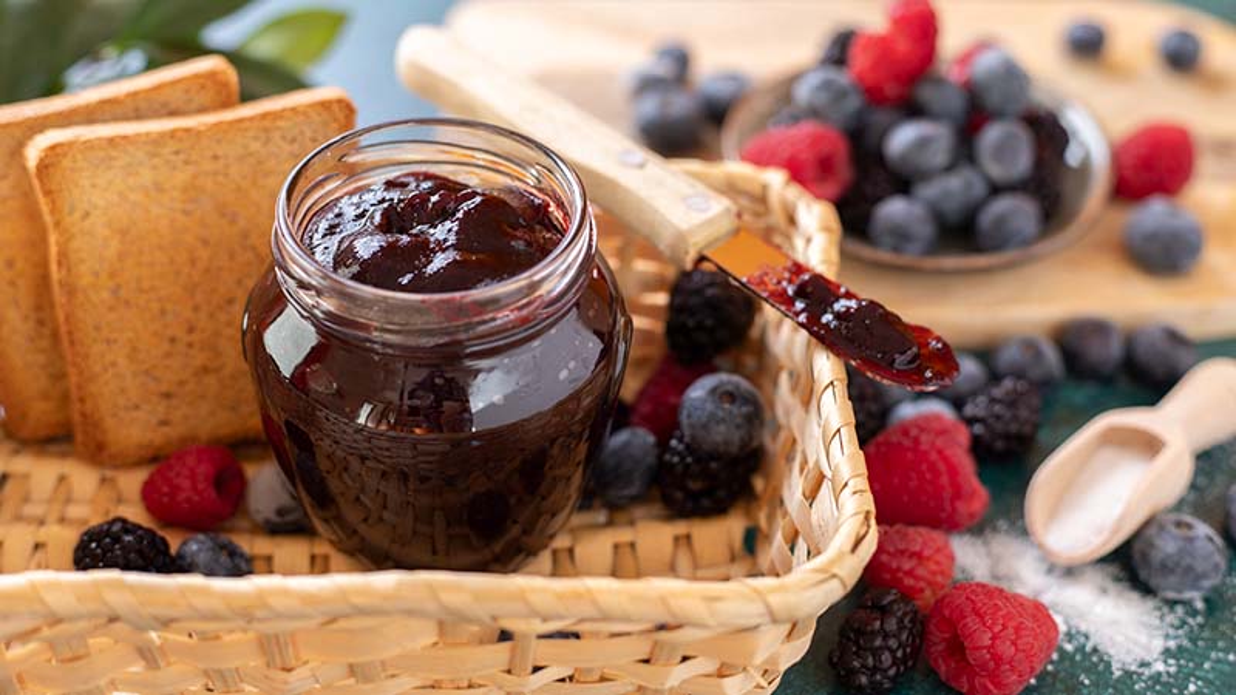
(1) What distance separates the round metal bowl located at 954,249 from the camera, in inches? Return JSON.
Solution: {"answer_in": 22.8}
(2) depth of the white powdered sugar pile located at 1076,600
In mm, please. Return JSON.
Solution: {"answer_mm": 474}
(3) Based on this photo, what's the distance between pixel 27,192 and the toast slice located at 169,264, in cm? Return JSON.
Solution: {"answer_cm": 3.4}
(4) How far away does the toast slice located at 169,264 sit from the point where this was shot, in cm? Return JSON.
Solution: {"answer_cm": 47.2}
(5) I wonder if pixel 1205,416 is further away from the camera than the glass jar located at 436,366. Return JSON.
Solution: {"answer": true}
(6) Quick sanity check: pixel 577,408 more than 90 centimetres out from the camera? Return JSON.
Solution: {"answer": false}
